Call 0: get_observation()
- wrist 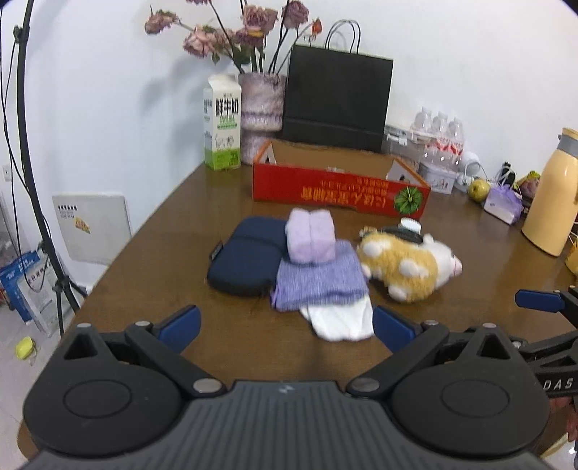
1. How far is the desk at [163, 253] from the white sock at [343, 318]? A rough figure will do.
roughly 23cm
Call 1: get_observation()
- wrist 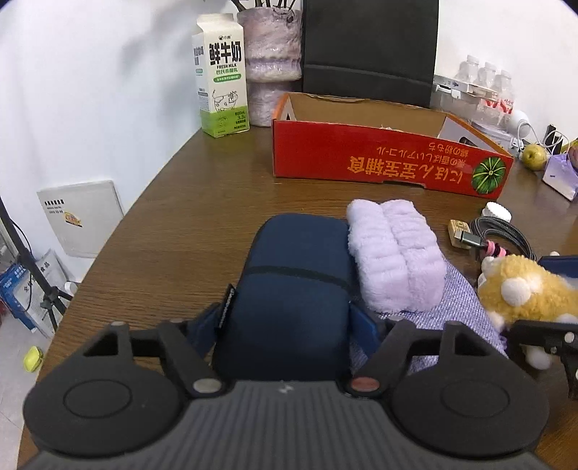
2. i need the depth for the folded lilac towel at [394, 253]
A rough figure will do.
roughly 15cm
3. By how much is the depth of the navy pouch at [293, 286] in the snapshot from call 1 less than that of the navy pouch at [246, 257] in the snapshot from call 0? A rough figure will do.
14cm
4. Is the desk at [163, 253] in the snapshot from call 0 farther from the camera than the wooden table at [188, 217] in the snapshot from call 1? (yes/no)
yes
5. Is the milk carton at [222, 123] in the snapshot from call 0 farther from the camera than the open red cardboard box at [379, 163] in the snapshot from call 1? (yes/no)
yes
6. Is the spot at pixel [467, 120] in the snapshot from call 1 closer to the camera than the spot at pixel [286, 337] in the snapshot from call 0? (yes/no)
no
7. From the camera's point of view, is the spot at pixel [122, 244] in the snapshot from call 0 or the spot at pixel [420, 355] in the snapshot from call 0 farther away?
the spot at pixel [122, 244] in the snapshot from call 0
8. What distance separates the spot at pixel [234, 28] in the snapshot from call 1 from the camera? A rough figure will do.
roughly 34cm
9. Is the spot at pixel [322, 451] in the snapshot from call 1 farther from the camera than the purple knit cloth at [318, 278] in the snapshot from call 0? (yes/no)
no
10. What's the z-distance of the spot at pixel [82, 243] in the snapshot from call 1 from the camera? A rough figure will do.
roughly 83cm
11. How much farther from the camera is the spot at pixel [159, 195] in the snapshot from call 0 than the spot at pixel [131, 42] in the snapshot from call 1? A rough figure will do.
40cm
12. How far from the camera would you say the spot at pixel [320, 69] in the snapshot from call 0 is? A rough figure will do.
roughly 55cm
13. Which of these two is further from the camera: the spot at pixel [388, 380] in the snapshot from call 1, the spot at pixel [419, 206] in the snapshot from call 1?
the spot at pixel [419, 206] in the snapshot from call 1
